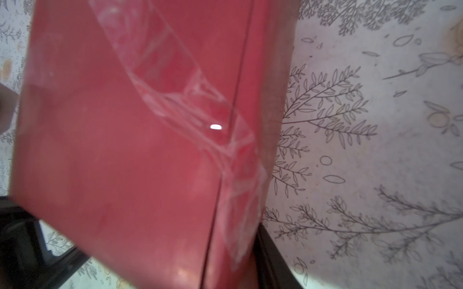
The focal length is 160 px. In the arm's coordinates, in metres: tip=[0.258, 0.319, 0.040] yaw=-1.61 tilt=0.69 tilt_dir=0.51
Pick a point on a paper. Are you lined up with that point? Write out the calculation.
Paper: pixel (364, 213)
Going straight down, the gripper lands at: (241, 217)
Error right in the image: about 0.074 m
Error up in the image: about 0.011 m
Image right, in the arm's axes = (cos(yaw), sin(yaw)) = (cos(-1.61), sin(-1.61)) = (-0.039, -0.999)
Image up, in the arm's axes = (-sin(yaw), cos(yaw)) = (0.999, -0.039)
Move = error right * image right + error up * image up = 0.074 * (-0.039, -0.999) + 0.011 * (0.999, -0.039) = (0.008, -0.074) m
New position = tip + move = (0.258, 0.319) + (0.008, -0.074) = (0.266, 0.245) m
Length of the move = sqrt(0.008^2 + (-0.074)^2) = 0.074 m
Lined up (within 0.02 m)? 0.074 >= 0.02, so no
